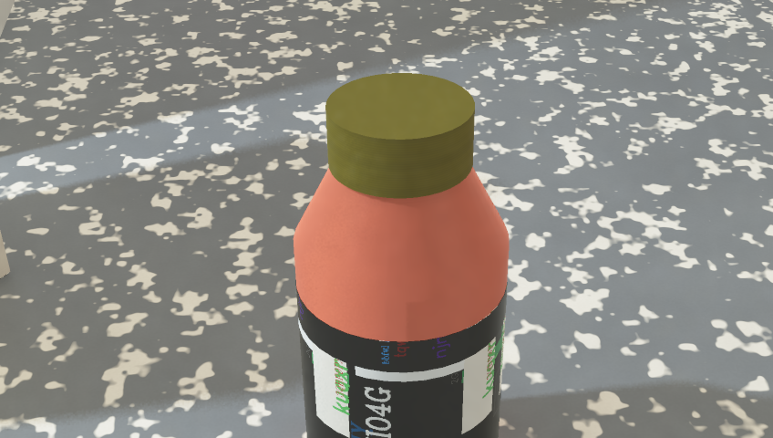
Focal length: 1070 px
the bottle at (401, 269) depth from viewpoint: 0.21 m.
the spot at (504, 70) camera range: 0.47 m.
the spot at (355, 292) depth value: 0.21 m.
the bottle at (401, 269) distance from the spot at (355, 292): 0.01 m.
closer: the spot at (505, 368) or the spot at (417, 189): The spot at (417, 189).
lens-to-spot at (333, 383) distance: 0.23 m.
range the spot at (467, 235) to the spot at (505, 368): 0.10 m.
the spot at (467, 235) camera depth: 0.21 m.
